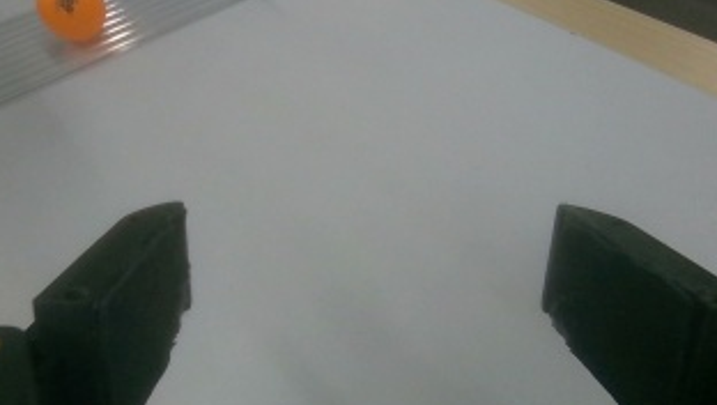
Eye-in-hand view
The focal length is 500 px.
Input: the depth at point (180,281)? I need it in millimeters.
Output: 84 mm.
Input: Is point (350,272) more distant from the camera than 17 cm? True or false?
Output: True.
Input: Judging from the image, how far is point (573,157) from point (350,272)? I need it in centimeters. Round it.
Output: 14 cm.
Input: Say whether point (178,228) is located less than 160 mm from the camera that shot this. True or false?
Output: True.
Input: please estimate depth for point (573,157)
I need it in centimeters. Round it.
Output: 27 cm.
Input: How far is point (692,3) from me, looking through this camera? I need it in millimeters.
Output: 1660 mm.
